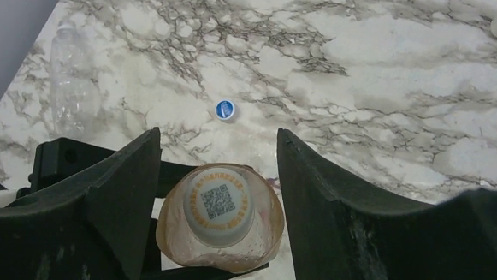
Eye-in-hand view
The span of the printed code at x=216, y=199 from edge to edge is 1cm.
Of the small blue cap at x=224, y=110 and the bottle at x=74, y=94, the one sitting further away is the bottle.
